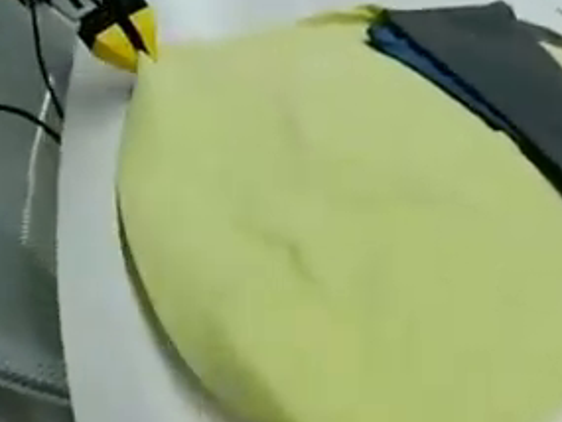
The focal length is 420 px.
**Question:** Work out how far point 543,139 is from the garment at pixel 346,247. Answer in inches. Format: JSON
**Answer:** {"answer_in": 5.7}

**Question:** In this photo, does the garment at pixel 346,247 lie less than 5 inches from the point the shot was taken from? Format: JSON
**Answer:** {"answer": false}

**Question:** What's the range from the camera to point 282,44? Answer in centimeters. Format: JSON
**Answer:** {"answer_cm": 33.3}

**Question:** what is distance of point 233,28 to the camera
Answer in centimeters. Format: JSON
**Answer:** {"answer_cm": 38.3}

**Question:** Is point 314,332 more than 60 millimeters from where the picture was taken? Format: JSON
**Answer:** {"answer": true}

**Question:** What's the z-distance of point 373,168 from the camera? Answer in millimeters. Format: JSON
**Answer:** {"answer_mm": 213}

